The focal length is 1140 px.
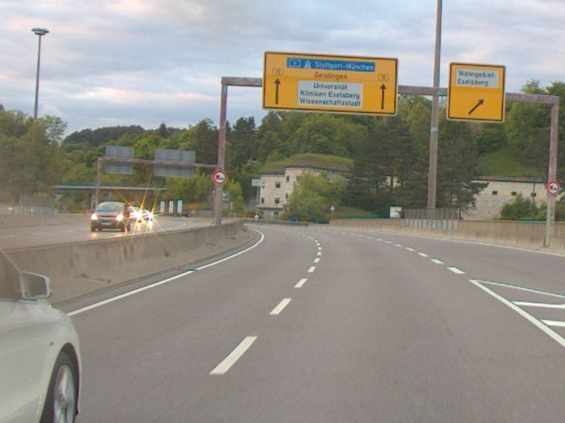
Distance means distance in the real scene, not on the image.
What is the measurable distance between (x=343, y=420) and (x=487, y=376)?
2.56 m

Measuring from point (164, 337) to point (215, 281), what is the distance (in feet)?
32.2

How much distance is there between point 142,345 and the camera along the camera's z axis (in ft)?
43.1

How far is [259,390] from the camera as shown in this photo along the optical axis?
32.4ft

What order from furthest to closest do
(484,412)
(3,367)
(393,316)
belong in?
(393,316) → (484,412) → (3,367)

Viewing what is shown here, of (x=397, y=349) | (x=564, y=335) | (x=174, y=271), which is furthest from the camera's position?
(x=174, y=271)

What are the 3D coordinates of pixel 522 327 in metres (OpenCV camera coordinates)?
(3.17, 1.47, 14.88)

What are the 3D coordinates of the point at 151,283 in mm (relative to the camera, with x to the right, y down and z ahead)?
(-2542, 1341, 23004)

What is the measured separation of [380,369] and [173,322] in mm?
4982

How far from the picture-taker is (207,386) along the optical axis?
10143mm

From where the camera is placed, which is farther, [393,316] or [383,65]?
[383,65]

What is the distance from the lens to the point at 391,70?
49020 mm

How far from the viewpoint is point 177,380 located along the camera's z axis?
10598 millimetres

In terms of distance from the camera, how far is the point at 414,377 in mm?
10514

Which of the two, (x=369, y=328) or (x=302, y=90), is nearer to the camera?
(x=369, y=328)

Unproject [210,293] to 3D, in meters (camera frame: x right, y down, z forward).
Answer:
(-1.26, 1.38, 20.45)

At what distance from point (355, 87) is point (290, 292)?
2911 cm

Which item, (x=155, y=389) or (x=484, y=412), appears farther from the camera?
(x=155, y=389)

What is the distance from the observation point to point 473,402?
9.11 metres

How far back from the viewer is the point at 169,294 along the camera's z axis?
20.3 meters

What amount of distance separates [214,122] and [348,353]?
3735 cm

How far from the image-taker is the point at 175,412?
8.93 meters

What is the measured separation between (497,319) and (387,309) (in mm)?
2282
